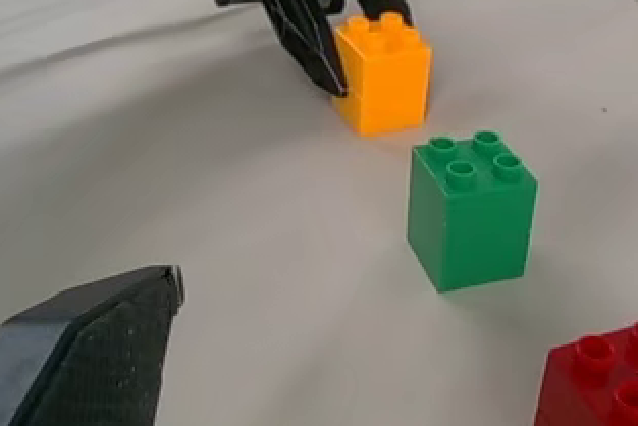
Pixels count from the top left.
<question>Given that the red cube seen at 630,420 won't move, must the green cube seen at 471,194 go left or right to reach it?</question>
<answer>right</answer>
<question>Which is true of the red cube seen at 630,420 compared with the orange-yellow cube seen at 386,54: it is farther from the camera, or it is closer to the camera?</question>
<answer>closer</answer>
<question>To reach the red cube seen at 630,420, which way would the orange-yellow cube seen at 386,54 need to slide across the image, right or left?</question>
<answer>right</answer>
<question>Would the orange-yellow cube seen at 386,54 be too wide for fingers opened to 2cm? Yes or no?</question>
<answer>yes</answer>
